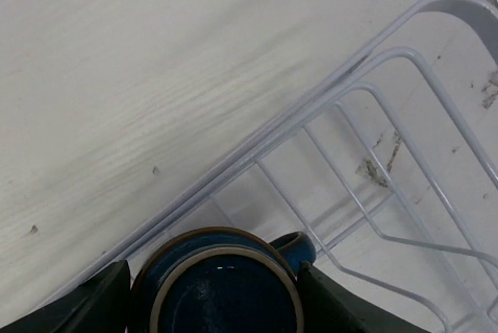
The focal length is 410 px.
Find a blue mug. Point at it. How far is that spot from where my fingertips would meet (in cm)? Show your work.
Where the fingertips would meet: at (211, 264), depth ≈ 14.9 cm
Blue mug: at (218, 324), depth ≈ 12.9 cm
Forward = object depth - fingertip depth = 12.9 - 14.9 = -2.0 cm
Right of the fingertips ≈ 0.2 cm
Down from the fingertips ≈ 1.6 cm
Distance = √(forward² + right² + down²) = √((-2.0)² + 0.2² + 1.6²) = 2.6 cm
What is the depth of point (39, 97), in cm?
22.0
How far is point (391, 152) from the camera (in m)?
0.241
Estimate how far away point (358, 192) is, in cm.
24.3
